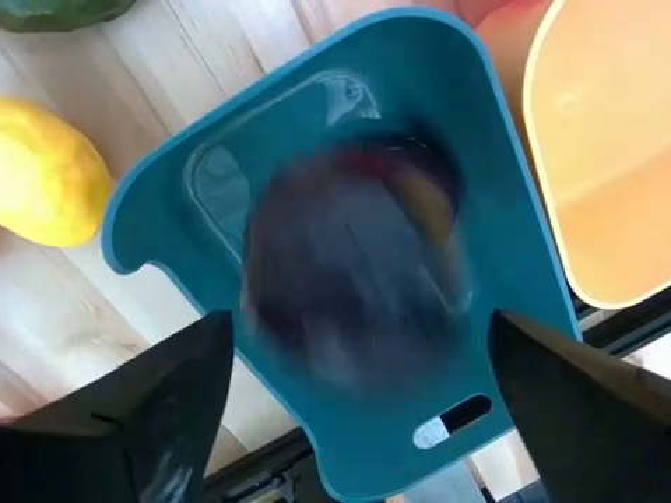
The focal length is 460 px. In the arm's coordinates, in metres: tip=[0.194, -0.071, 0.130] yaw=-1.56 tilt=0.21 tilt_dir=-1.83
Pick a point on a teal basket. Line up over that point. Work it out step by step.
Teal basket: at (168, 210)
Spot straight below the gripper: (286, 183)
Offset right in the picture: about -0.056 m
Offset up in the picture: about -0.003 m
Picture right, in the arm's axes = (cos(yaw), sin(yaw)) = (cos(-1.56), sin(-1.56)) = (0.011, -1.000)
Picture up, in the arm's axes = (-sin(yaw), cos(yaw)) = (1.000, 0.011)
Move = offset right * picture right + offset up * picture up = -0.056 * (0.011, -1.000) + (-0.003) * (1.000, 0.011) = (-0.004, 0.056) m
New position = tip + move = (0.194, -0.071) + (-0.004, 0.056) = (0.190, -0.015) m
Distance to move = sqrt((-0.004)^2 + 0.056^2) = 0.056 m
Lined up to begin with (within 0.02 m)? 0.056 >= 0.02, so no
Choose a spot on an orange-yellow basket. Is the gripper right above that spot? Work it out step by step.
Orange-yellow basket: at (650, 154)
Spot straight below the gripper: (286, 183)
Offset right in the picture: about 0.217 m
Offset up in the picture: about 0.009 m
Picture right, in the arm's axes = (cos(yaw), sin(yaw)) = (cos(-1.56), sin(-1.56)) = (0.011, -1.000)
Picture up, in the arm's axes = (-sin(yaw), cos(yaw)) = (1.000, 0.011)
Move = offset right * picture right + offset up * picture up = 0.217 * (0.011, -1.000) + 0.009 * (1.000, 0.011) = (0.011, -0.217) m
New position = tip + move = (0.194, -0.071) + (0.011, -0.217) = (0.205, -0.288) m
Distance to move = sqrt(0.011^2 + (-0.217)^2) = 0.217 m
Lined up (within 0.02 m)? 0.217 >= 0.02, so no
